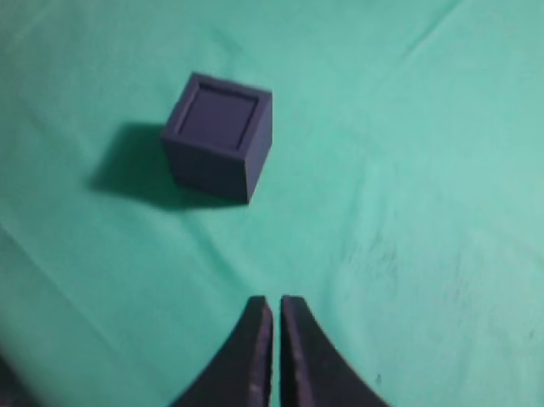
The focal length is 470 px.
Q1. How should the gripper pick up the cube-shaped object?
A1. Grip two opposite sides, gently.

Q2. Depth reading at pixel 479,238? Measure in mm.
A2. 454mm

Q3. Distance of the block at 216,117 from the lens? Measure in mm.
A3. 425mm

Q4. ok so pixel 513,322 and pixel 79,85, which one is further away from the camera in this shot
A4. pixel 79,85

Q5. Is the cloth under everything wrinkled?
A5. Yes, it has visible creases and folds.

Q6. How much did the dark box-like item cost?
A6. I can't tell its price from a photo.

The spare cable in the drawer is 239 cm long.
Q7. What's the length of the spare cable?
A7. 239 cm

Q8. Can you tell me which is farther away, pixel 319,41 or pixel 143,193?
A8. pixel 319,41

